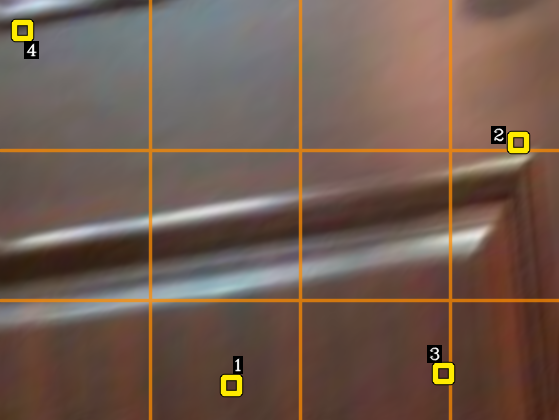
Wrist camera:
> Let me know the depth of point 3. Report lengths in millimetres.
448 mm
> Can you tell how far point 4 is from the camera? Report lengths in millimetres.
555 mm
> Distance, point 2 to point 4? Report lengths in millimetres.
370 mm
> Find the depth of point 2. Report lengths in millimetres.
454 mm
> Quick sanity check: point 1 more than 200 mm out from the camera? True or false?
True
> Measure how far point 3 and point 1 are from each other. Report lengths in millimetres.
148 mm
